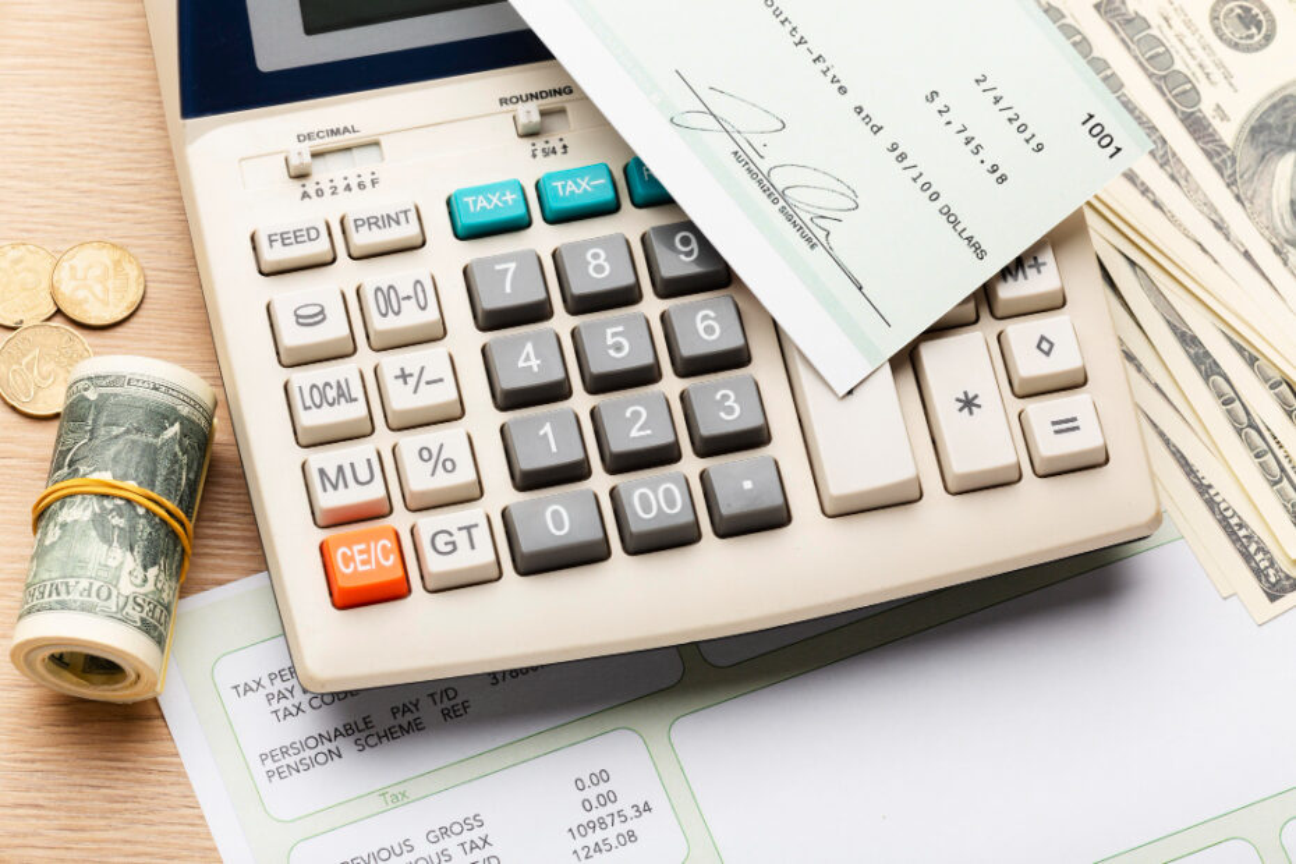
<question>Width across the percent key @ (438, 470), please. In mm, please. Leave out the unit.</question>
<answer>17</answer>
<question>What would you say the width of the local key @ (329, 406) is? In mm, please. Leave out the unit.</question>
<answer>16</answer>
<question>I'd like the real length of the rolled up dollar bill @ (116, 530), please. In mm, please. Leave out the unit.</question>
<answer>72</answer>
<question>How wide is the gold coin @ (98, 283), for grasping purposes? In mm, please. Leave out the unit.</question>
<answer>21</answer>
